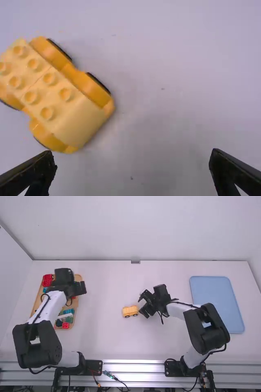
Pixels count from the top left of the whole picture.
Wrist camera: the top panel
[request] how much to move the arm left or right and up or down so it lines up with the yellow car at [53, 94]
A) 51 mm right and 31 mm down
B) 51 mm left and 31 mm down
C) 51 mm right and 31 mm up
D) 51 mm left and 31 mm up
[reply] D
[request] The yellow car at [53, 94]: how far in front of the fingers, along the direction the hand points?
A) 24 mm
B) 50 mm
C) 12 mm
[reply] A
